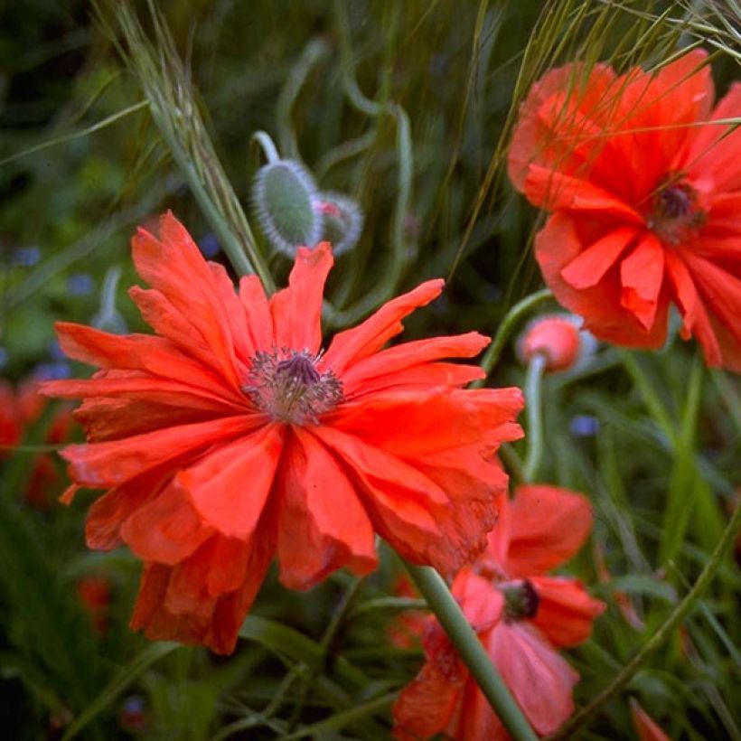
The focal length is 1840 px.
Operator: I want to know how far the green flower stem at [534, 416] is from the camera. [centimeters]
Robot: About 45.4 cm
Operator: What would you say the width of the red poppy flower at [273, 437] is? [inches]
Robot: About 3.4 in
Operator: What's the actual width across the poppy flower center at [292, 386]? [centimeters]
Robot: About 1.8 cm
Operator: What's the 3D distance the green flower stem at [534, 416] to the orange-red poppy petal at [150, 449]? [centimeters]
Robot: About 15.3 cm
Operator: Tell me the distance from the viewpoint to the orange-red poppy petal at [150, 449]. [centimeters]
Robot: About 32.3 cm
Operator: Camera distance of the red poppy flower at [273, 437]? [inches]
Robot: About 13.3 in
